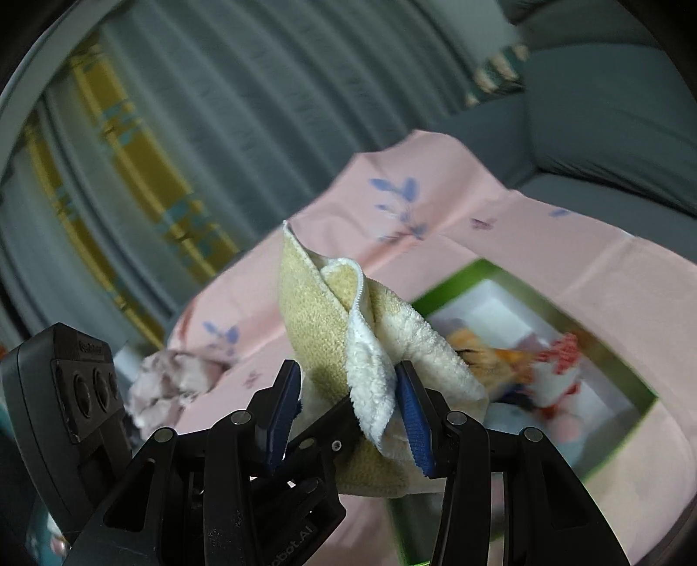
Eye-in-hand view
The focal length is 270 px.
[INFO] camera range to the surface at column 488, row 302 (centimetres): 33.2
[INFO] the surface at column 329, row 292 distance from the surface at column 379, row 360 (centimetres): 5.4
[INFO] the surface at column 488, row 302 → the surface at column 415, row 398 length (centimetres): 29.7
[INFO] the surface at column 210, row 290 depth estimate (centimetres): 70.5
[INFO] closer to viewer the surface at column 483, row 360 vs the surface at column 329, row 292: surface at column 329, row 292
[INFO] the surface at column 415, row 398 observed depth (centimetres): 9.0
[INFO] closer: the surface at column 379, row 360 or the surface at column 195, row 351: surface at column 379, row 360
